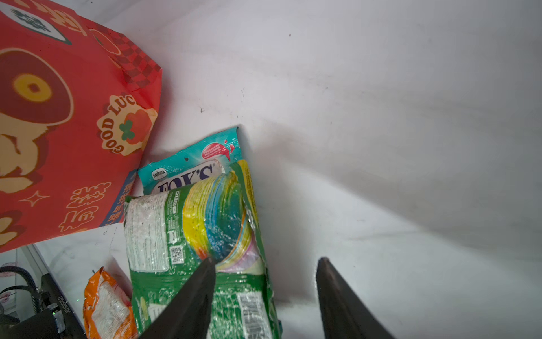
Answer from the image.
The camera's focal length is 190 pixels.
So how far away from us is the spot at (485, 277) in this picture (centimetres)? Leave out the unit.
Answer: 10.1
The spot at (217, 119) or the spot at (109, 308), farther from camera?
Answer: spot at (109, 308)
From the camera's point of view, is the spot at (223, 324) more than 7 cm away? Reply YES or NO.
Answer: YES
